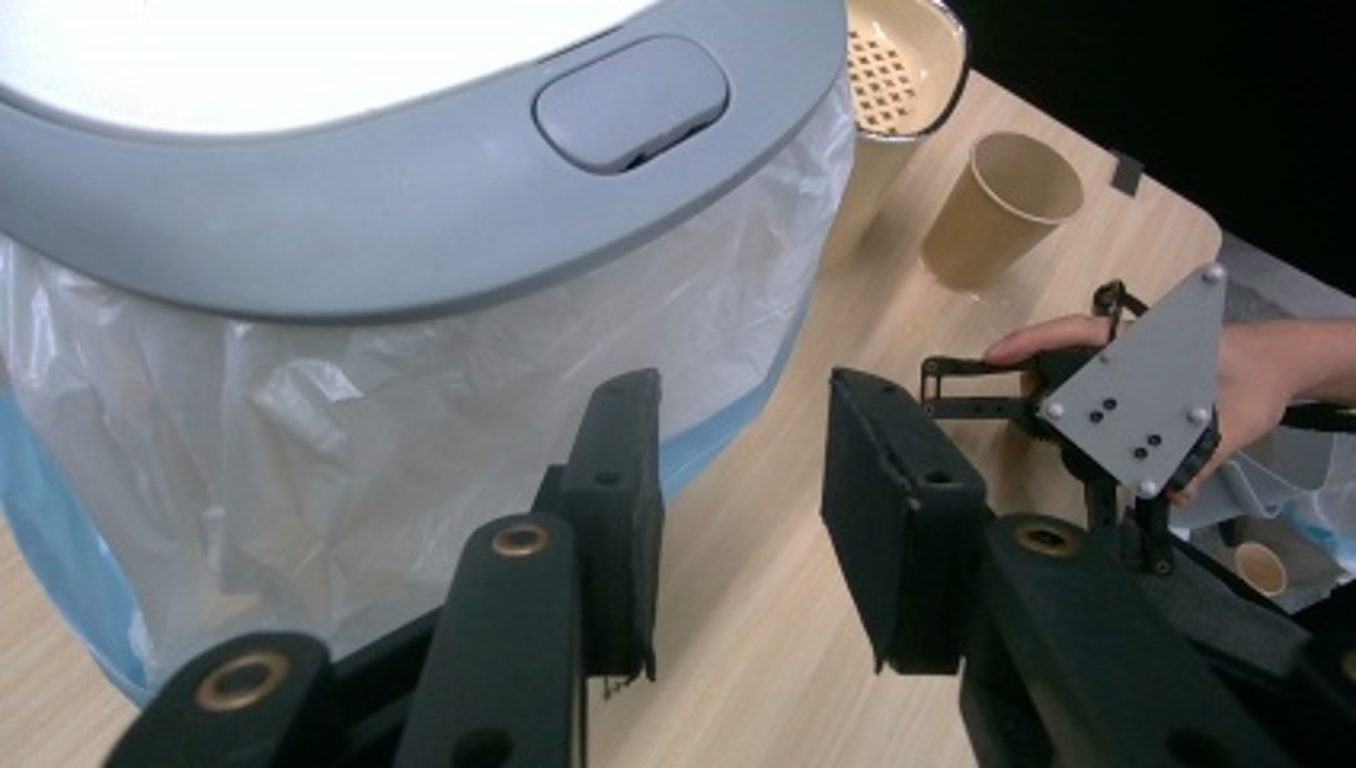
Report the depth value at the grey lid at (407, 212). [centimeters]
11.0

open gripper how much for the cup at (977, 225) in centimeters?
6.2

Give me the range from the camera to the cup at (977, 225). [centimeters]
42.0

